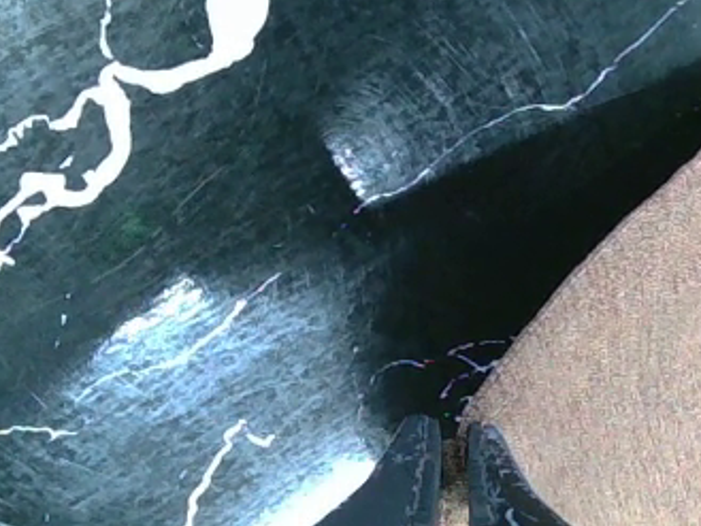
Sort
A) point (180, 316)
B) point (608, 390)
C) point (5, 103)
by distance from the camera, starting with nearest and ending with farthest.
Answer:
point (5, 103) < point (180, 316) < point (608, 390)

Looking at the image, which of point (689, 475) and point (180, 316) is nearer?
point (180, 316)

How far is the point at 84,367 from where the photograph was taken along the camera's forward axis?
0.197 meters

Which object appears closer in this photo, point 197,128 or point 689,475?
point 197,128

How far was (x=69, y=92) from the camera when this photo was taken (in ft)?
0.579

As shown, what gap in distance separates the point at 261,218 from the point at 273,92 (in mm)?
28

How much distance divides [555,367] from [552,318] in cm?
1.5

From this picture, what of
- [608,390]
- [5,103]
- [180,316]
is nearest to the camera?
[5,103]

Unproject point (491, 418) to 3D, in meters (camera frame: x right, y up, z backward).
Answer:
(0.037, -0.041, -0.216)

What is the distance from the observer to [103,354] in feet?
0.644

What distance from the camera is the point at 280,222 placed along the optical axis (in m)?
0.192

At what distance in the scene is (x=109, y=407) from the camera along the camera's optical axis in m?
0.201

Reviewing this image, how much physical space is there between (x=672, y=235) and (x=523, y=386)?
55 millimetres

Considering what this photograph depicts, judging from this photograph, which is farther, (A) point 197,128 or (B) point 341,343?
(B) point 341,343

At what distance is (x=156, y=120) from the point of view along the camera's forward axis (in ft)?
0.593

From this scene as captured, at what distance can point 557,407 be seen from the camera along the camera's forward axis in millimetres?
219

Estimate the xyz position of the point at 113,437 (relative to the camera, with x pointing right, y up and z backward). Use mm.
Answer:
(-56, -42, -204)

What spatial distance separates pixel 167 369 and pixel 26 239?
0.135ft

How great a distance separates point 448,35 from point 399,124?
0.022 metres

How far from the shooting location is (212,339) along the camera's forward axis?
7.83 inches

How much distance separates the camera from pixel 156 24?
0.573ft

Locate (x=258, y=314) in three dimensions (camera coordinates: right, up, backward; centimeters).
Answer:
(-2.1, -1.2, -19.9)

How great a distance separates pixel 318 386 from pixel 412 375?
24mm
